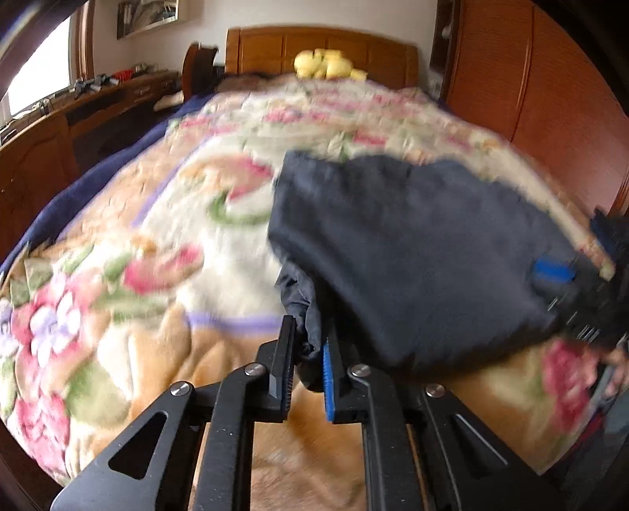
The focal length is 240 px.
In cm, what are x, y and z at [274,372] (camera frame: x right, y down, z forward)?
(-1.1, 3.6, 7.5)

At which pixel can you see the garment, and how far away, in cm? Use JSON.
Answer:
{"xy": [412, 243], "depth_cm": 18.2}

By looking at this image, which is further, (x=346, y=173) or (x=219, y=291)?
(x=346, y=173)

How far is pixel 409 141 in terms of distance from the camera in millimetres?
493

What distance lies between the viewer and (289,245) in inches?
6.48

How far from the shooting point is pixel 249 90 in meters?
1.00

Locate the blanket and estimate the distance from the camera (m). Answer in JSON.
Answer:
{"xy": [157, 236], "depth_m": 0.225}

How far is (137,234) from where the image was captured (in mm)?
225

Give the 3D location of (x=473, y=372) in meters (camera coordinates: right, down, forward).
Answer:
(0.118, 0.078, 0.130)

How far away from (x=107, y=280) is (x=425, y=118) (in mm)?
1029

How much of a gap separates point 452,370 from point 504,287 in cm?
8.0

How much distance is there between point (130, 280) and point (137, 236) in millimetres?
78

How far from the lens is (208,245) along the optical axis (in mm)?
218

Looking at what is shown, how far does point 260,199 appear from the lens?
274 mm

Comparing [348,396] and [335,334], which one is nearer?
[348,396]

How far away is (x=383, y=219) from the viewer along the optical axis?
202mm

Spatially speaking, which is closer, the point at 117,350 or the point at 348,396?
the point at 348,396

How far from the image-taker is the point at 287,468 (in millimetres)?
81

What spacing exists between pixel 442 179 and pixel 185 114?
0.84 meters
